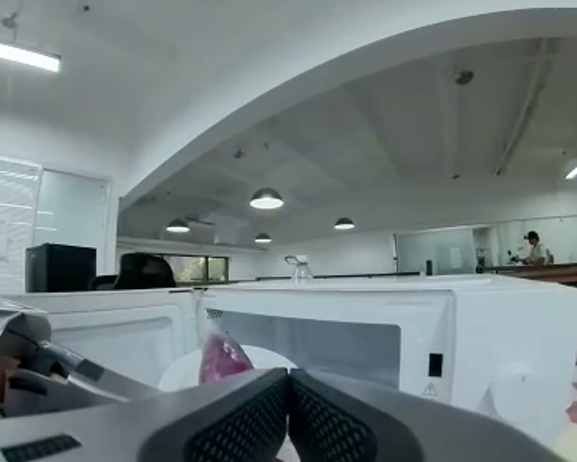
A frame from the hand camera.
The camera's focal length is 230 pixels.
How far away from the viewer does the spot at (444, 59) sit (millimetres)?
1875 mm, roughly.
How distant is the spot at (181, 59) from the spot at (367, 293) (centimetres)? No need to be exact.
They're about 306 cm apart.
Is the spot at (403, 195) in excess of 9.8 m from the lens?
no
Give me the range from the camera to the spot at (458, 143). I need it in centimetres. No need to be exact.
It's 315 cm away.
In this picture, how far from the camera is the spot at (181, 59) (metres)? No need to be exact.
Around 2.20 m.
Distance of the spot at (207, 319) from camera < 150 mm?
no
